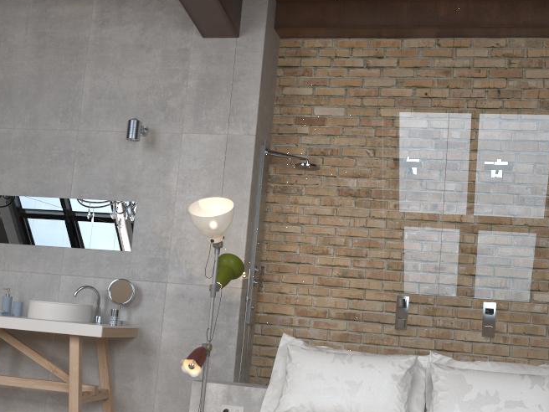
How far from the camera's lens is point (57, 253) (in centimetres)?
574

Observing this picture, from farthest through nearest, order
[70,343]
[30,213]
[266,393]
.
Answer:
[30,213] → [70,343] → [266,393]

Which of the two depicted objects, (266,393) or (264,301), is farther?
(264,301)

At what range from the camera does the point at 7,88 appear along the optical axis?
6.10m

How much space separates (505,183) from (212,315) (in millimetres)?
1898

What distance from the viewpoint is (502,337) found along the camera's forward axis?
4.23 metres

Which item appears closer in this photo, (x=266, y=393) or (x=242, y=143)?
(x=266, y=393)

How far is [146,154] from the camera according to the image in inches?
224

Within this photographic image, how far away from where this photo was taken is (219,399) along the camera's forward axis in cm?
438

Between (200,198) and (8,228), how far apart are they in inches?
62.4

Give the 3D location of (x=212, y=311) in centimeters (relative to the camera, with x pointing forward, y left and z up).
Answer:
(432, 36, -62)

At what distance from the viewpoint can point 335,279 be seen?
14.9 ft

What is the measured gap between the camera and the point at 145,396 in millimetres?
5375

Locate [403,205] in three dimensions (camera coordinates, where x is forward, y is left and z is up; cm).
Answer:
(451, -79, 0)

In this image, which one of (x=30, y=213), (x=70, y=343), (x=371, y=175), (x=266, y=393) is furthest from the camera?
(x=30, y=213)

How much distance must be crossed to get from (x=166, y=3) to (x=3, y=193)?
1968 millimetres

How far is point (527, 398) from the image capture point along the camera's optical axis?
361 cm

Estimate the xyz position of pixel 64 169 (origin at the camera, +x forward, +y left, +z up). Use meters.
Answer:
(5.85, 1.63, 0.28)

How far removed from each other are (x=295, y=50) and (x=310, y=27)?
0.18 m

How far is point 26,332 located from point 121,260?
3.07 feet

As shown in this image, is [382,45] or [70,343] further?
[70,343]

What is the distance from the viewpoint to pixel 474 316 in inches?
169

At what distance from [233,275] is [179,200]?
4.12 ft
